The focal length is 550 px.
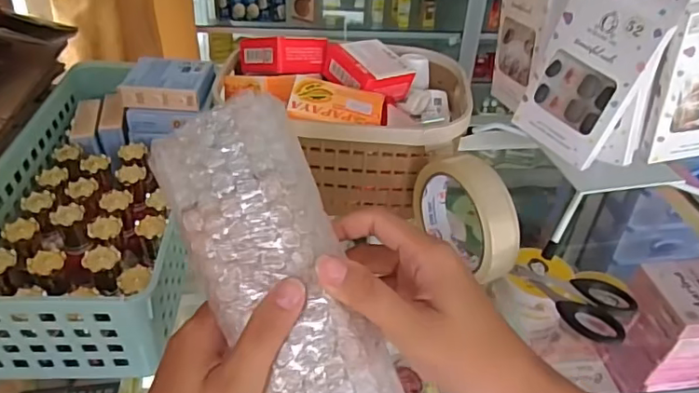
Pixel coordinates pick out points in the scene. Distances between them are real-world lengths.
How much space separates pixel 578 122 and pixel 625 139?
0.03m

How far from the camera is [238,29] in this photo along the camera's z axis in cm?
183.8

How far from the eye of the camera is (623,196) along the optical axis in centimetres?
72.0

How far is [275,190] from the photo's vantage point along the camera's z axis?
25.8 centimetres

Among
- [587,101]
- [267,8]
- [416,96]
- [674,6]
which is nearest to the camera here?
[674,6]

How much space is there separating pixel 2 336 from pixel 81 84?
0.26 meters

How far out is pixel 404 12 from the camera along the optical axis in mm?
1784

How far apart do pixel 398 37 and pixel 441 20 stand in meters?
0.16

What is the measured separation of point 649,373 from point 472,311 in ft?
1.19

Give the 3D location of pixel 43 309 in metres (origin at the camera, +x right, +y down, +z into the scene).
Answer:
(-0.171, 0.063, 0.309)

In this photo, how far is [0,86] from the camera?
0.43m

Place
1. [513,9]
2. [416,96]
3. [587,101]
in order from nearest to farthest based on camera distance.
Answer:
[587,101], [513,9], [416,96]

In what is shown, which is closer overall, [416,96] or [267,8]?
[416,96]

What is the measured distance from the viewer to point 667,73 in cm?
38.1

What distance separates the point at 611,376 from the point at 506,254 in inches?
11.62

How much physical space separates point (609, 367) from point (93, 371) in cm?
50.1

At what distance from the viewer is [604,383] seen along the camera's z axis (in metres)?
0.57

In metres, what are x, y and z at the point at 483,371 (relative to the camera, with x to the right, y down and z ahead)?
(0.062, 0.081, 0.255)

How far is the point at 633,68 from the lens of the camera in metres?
0.36

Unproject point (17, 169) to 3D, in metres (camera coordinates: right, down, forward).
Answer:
(-0.243, -0.020, 0.406)

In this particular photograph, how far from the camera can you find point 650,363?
20.51 inches

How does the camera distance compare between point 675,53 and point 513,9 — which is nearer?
point 675,53
